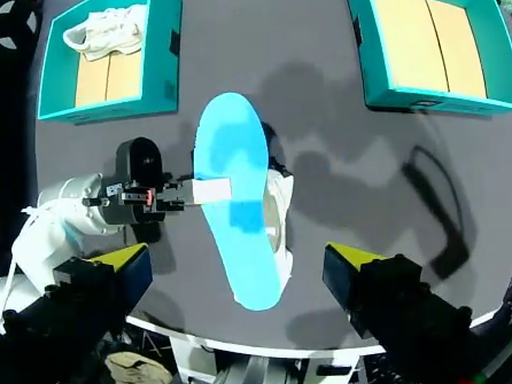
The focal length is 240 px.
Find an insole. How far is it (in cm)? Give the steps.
Position in the image: (230, 149)
Edge pixels: (202, 205), (262, 199)
Size in the image = √((262 − 202)² + (205 − 199)²) = 60 px
Physical size ≈ 6.8 cm
Distance from the camera = focal length × physical size / size in the image = 240 × 6.8 / 60 = 27.2 cm
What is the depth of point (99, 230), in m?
0.302
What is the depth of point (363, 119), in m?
0.429
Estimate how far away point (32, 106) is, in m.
1.748
